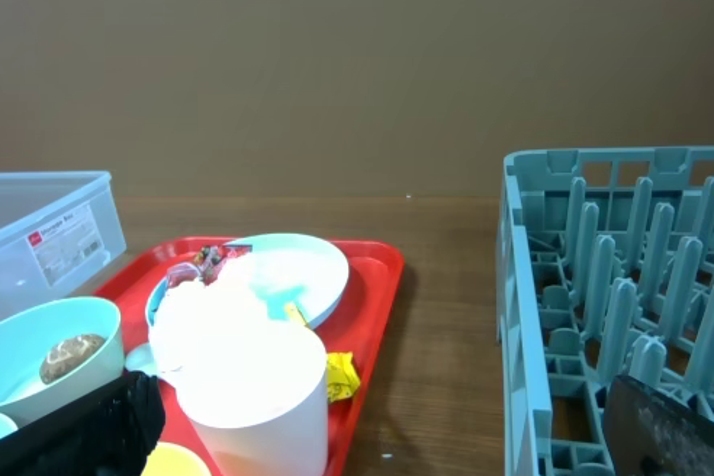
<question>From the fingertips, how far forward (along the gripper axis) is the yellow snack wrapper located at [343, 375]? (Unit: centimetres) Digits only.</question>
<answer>18.4</answer>
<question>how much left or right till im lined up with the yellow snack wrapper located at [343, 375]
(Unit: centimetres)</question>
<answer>2.6 to the left</answer>
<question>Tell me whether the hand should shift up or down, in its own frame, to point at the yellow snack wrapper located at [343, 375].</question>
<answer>down</answer>
